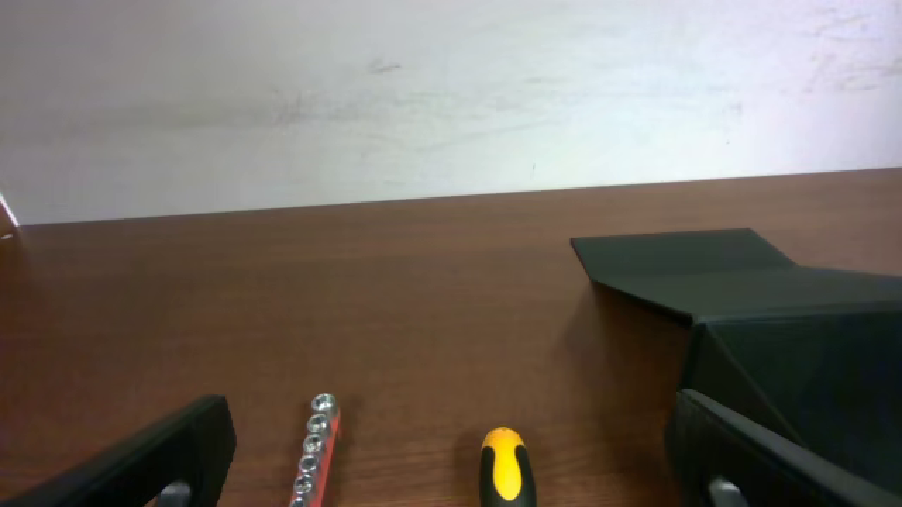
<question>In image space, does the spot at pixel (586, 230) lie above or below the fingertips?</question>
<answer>above</answer>
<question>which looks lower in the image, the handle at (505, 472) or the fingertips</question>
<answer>the handle at (505, 472)</answer>
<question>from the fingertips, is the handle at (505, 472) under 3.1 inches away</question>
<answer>no</answer>
